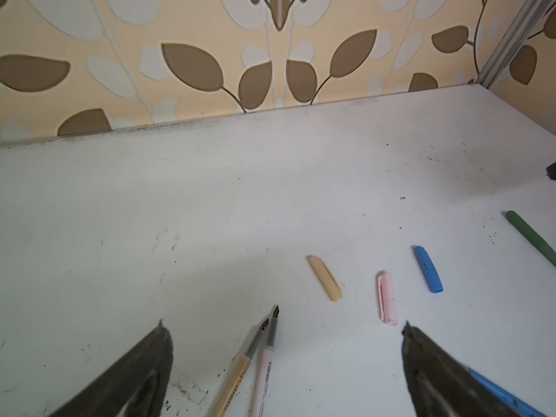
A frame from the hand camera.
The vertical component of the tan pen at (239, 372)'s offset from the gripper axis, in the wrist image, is 153 mm down.
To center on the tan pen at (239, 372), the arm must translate left.
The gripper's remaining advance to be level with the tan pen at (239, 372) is 78 mm.
